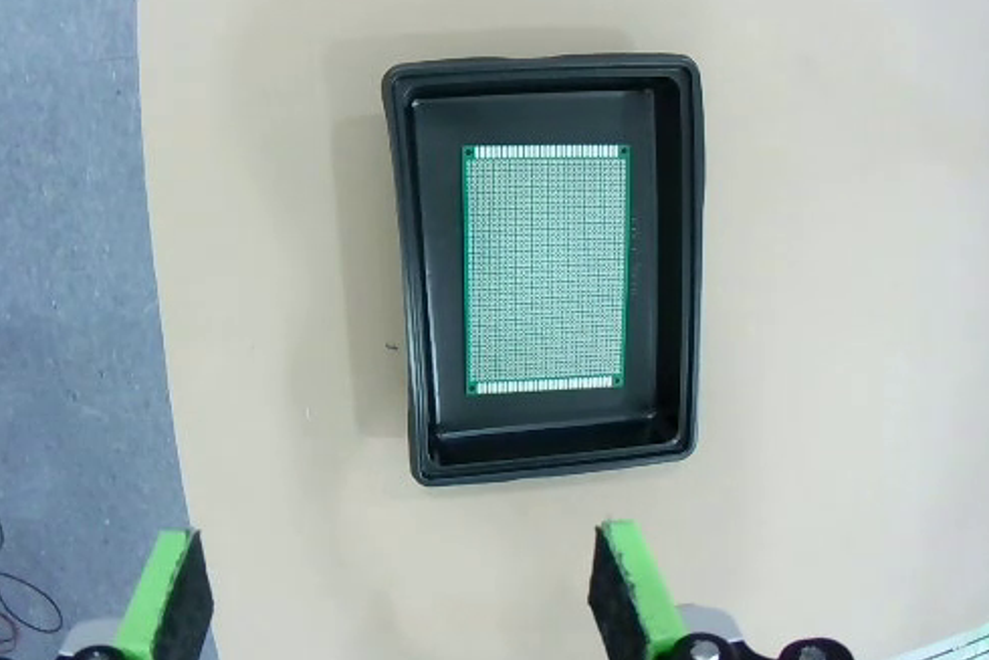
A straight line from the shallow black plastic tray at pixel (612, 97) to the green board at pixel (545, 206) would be 60mm long.
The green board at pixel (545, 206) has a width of 79mm.
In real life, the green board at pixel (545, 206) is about 118mm long.
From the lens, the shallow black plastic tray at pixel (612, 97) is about 315mm away.
